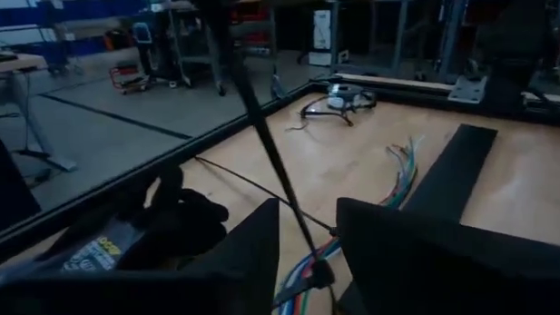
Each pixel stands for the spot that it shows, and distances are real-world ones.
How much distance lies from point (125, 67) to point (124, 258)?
4.201 m

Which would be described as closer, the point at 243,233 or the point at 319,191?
the point at 243,233

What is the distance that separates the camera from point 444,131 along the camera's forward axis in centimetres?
46.2

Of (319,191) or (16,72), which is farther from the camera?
(16,72)

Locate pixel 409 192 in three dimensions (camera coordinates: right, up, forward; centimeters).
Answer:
(14.7, -4.0, 32.8)

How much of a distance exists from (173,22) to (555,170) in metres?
3.834

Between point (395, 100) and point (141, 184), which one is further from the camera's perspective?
point (395, 100)

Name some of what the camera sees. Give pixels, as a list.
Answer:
- thin black tie [266, 141]

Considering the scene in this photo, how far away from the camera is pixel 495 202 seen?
303mm

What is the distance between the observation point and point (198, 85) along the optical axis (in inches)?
150.82

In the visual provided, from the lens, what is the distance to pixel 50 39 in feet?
12.902

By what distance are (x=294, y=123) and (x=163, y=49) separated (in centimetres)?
367.8

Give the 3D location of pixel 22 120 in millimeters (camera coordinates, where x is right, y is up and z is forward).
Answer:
(-1865, 269, 2142)

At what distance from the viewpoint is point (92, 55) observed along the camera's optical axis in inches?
163.94

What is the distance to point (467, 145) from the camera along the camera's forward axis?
0.401m

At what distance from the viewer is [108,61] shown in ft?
13.355

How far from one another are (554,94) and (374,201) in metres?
0.447

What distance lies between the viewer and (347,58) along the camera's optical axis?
3782mm
